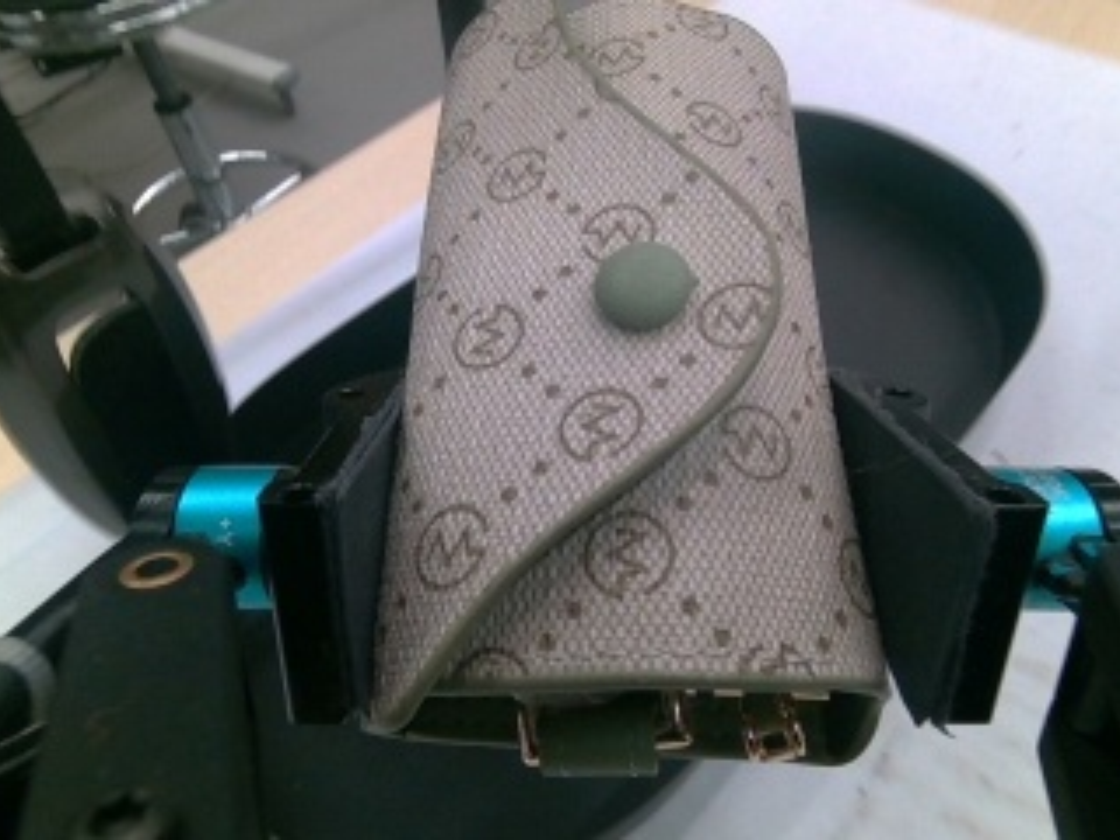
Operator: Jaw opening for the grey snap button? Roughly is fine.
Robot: about 10 mm
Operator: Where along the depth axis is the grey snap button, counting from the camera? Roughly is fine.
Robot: about 85 mm
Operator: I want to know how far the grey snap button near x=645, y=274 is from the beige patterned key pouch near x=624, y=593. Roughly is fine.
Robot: about 35 mm
